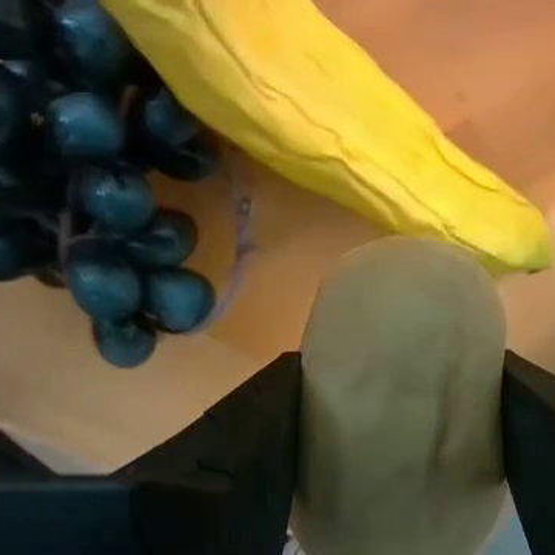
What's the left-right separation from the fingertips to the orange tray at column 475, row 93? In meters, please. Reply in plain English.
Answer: Best guess: 0.029 m right.
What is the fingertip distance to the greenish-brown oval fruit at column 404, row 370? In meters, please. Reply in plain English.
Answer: 0.023 m, roughly.
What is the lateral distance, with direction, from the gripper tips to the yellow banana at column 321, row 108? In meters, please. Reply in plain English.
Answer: Maybe 0.018 m left.
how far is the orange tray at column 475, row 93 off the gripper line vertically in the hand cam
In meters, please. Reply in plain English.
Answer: Target offset 0.058 m up.
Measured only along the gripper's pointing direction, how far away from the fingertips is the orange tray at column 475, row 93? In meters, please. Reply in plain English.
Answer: The orange tray at column 475, row 93: 0.078 m.
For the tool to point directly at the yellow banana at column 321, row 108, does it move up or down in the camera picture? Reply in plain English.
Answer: Go up.
